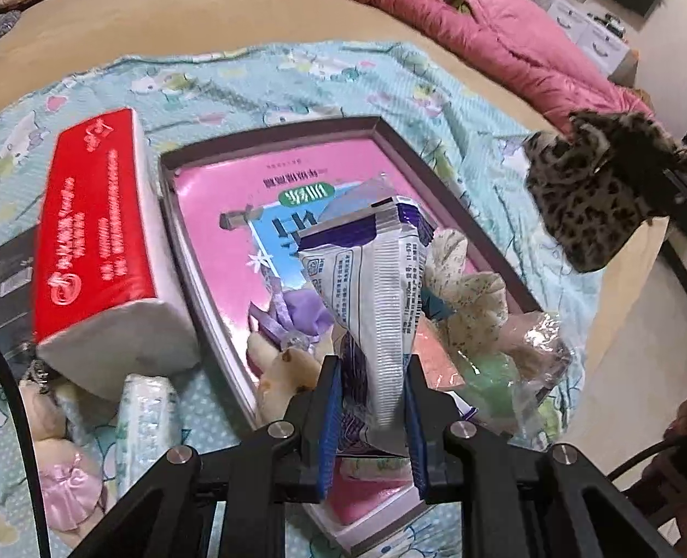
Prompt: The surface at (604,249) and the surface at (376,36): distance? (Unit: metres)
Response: 0.644 metres.

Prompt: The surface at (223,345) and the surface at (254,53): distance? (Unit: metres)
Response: 0.429 metres.

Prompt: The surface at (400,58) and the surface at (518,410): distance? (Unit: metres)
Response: 0.567 metres.

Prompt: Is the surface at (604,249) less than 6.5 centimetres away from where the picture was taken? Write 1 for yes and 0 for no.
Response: 0

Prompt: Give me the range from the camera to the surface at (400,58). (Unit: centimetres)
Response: 48.9 centimetres.

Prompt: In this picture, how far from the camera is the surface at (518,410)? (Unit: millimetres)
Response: 148 millimetres.

